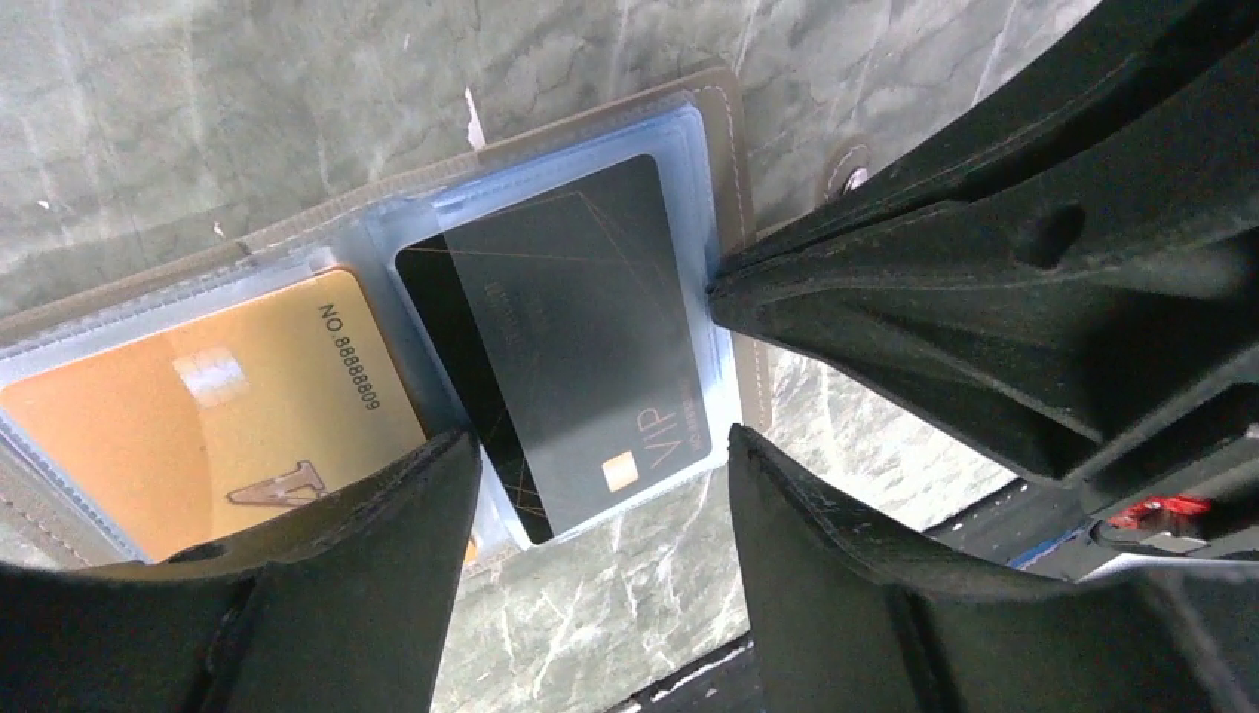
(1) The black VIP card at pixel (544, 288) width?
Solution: 5.3 cm.
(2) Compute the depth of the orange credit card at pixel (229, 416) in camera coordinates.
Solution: 11.6 cm.
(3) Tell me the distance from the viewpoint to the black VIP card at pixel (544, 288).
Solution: 12.9 cm.
